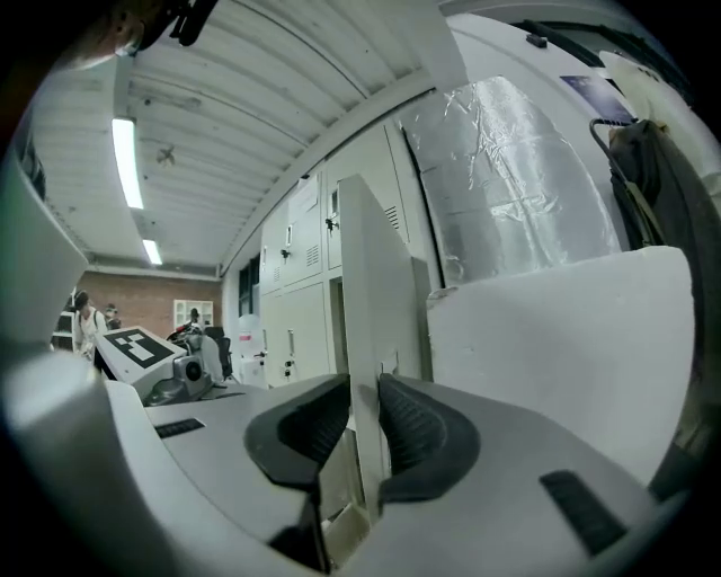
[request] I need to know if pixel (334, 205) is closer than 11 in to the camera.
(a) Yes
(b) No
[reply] b
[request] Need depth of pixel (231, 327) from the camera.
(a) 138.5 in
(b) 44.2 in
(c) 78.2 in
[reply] a
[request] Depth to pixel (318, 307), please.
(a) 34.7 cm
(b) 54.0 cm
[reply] b
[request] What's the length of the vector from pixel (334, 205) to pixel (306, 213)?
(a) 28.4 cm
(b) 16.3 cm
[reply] b
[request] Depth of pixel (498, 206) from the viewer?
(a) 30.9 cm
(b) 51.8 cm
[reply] a
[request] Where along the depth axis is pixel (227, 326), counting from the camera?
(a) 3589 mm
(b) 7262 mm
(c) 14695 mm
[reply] a
